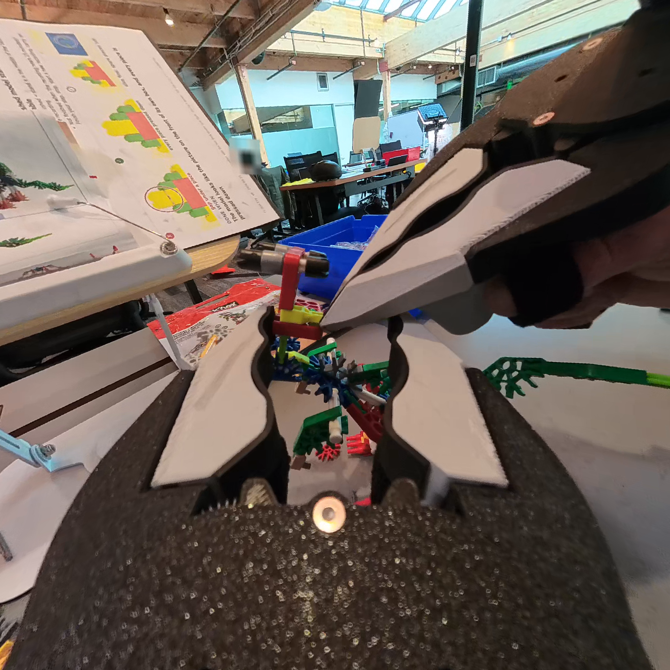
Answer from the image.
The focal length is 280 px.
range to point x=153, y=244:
21 cm
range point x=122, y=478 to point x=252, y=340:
5 cm
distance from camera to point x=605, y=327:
33 cm
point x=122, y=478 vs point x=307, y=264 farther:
Point x=307, y=264
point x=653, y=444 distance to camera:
21 cm
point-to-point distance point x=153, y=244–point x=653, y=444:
40 cm
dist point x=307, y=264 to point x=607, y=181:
10 cm
